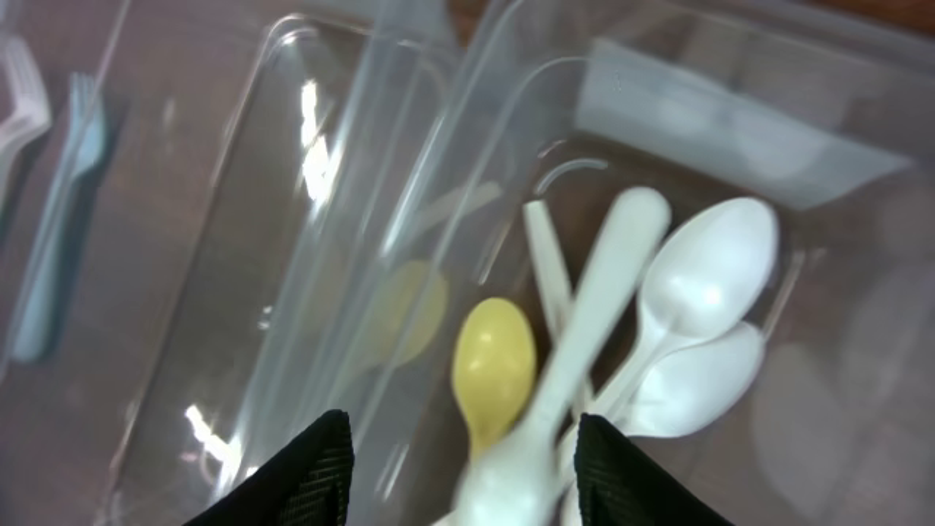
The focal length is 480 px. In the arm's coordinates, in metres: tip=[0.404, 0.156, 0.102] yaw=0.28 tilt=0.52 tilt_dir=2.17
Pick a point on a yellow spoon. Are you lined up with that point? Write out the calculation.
Yellow spoon: at (494, 351)
Where the gripper would land: (506, 363)
Offset right in the picture ≈ -0.005 m
Offset up in the picture ≈ 0.005 m
Picture right, in the arm's axes = (cos(yaw), sin(yaw)) = (cos(0.28), sin(0.28)) = (0.961, 0.276)
Picture up, in the arm's axes = (-sin(yaw), cos(yaw)) = (-0.276, 0.961)
Move = offset right * picture right + offset up * picture up = -0.005 * (0.961, 0.276) + 0.005 * (-0.276, 0.961) = (-0.006, 0.003) m
Target = tip + move = (0.404, 0.156) + (-0.006, 0.003) = (0.398, 0.159) m
Length of the move = sqrt((-0.006)^2 + 0.003^2) = 0.007 m
Lined up (within 0.02 m)? 0.007 < 0.02, so yes
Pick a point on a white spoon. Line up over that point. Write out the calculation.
White spoon: at (507, 494)
Where the gripper would land: (506, 363)
Offset right in the picture ≈ 0.000 m
Offset up in the picture ≈ -0.051 m
Picture right, in the arm's axes = (cos(yaw), sin(yaw)) = (cos(0.28), sin(0.28)) = (0.961, 0.276)
Picture up, in the arm's axes = (-sin(yaw), cos(yaw)) = (-0.276, 0.961)
Move = offset right * picture right + offset up * picture up = 0.000 * (0.961, 0.276) + (-0.051) * (-0.276, 0.961) = (0.014, -0.049) m
Target = tip + move = (0.404, 0.156) + (0.014, -0.049) = (0.418, 0.107) m
Length of the move = sqrt(0.014^2 + (-0.049)^2) = 0.051 m
Lined up before moving (within 0.02 m)? 0.051 >= 0.02, so no
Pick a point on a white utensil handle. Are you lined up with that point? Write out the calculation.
White utensil handle: at (634, 227)
Where the gripper would land: (506, 363)
Offset right in the picture ≈ 0.050 m
Offset up in the picture ≈ 0.055 m
Picture right, in the arm's axes = (cos(yaw), sin(yaw)) = (cos(0.28), sin(0.28)) = (0.961, 0.276)
Picture up, in the arm's axes = (-sin(yaw), cos(yaw)) = (-0.276, 0.961)
Move = offset right * picture right + offset up * picture up = 0.050 * (0.961, 0.276) + 0.055 * (-0.276, 0.961) = (0.033, 0.067) m
Target = tip + move = (0.404, 0.156) + (0.033, 0.067) = (0.437, 0.223) m
Length of the move = sqrt(0.033^2 + 0.067^2) = 0.075 m
Lined up (within 0.02 m)? 0.075 >= 0.02, so no
